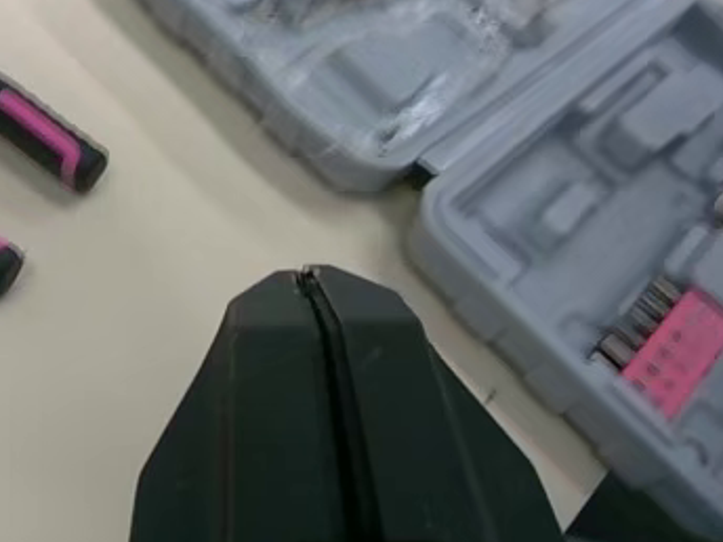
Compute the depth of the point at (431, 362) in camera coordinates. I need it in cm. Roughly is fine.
7
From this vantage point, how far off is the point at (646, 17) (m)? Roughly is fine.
0.32
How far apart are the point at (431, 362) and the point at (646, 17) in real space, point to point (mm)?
282
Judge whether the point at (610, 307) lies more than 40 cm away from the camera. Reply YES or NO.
NO.
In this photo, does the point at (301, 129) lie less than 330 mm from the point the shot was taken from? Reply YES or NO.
YES.
